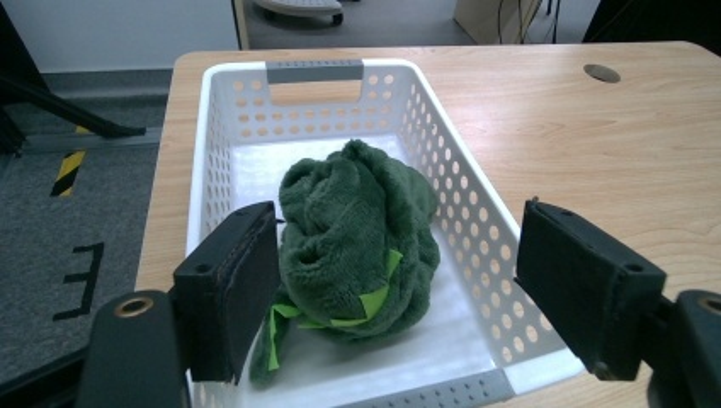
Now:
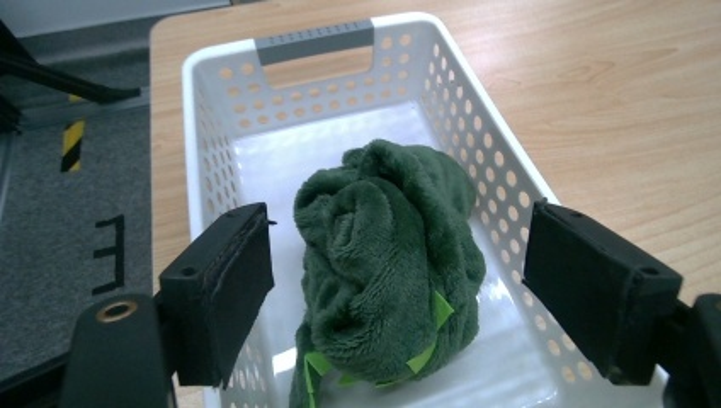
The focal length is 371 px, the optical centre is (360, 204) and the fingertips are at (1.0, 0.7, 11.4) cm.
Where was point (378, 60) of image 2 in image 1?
[365, 93]
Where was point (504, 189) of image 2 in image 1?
[466, 208]
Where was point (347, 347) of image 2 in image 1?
[310, 268]
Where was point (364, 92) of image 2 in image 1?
[351, 120]
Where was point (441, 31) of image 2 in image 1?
[417, 74]
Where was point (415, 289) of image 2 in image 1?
[372, 236]
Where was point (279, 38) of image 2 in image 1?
[286, 63]
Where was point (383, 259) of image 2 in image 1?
[348, 207]
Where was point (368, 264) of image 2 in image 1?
[335, 210]
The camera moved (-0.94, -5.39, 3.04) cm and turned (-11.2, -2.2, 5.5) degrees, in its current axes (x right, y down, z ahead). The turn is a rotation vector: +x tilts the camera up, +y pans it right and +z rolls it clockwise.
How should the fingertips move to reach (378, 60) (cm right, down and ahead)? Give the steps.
Same point in image 1: (365, 93)
Lens distortion: small
Without the rotation = (365, 93) rotated by (11.2, 2.2, -5.5) degrees = (365, 7)
Parallax in y = 7 - 60 = -53 px
Pixels from centre = 7 - 204 = -197 px
Depth = (focal length * move down - pixels from centre * move ahead) / parallax = (371 * (-5.39) - (-197) * 3.04) / (-53) = (-1999.69 - (-598.88)) / (-53) = -1400.81 / (-53) = 26.4 cm
Right of the camera = (x - centre x) * depth / focal length = (378 - 360) * 26.4 / 371 = 1.3 cm
Down from the camera = (y - centre y) * depth / focal length = (60 - 204) * 26.4 / 371 = -10.2 cm
From the fingertips = (right, down, depth) - fingertips = (1.3, -10.2, 26.4) - (1.0, 0.7, 11.4) = (0.3, -10.9, 15.0) cm
If I closed now, would that point be between the fingertips? no
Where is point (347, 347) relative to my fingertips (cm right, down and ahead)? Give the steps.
Same point in image 1: (310, 268)
Lens distortion: small
Without the rotation = (310, 268) rotated by (11.2, 2.2, -5.5) degrees = (328, 199)
Parallax in y = 199 - 347 = -148 px
Pixels from centre = 199 - 204 = -5 px
Depth = (focal length * move down - pixels from centre * move ahead) / parallax = (371 * (-5.39) - (-5) * 3.04) / (-148) = (-1999.69 - (-15.2)) / (-148) = -1984.49 / (-148) = 13.4 cm
Right of the camera = (x - centre x) * depth / focal length = (347 - 360) * 13.4 / 371 = -0.5 cm
Down from the camera = (y - centre y) * depth / focal length = (347 - 204) * 13.4 / 371 = 5.2 cm
From the fingertips = (right, down, depth) - fingertips = (-0.5, 5.2, 13.4) - (1.0, 0.7, 11.4) = (-1.5, 4.5, 2.0) cm
If I closed now, would that point be between the fingertips? no
